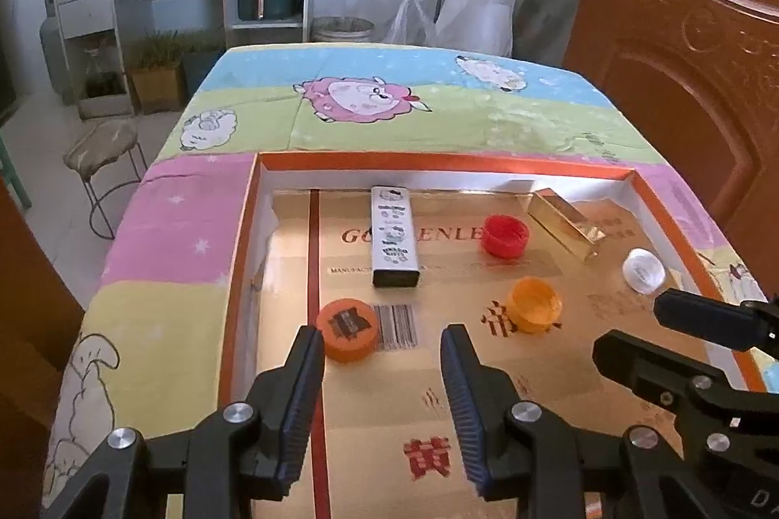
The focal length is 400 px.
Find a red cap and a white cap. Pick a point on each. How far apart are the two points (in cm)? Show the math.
Red cap: pixel (506, 238), depth ~ 24.4 cm
White cap: pixel (643, 273), depth ~ 22.3 cm
Offset in the image plane ~ 9.7 cm
Depth offset = 24.4 - 22.3 = 2.1 cm
Straight-line distance = sqrt(offset in the image plane**2 + depth offset**2) = sqrt(9.7**2 + 2.1**2) = 9.9 cm
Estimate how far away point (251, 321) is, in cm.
19.2
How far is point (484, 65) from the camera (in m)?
0.500
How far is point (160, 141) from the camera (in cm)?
140.0
